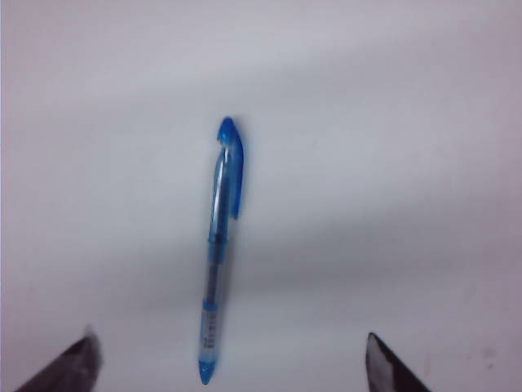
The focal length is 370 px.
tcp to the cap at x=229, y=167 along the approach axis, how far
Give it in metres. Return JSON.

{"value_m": 0.118}

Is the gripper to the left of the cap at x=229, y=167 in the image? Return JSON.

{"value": false}

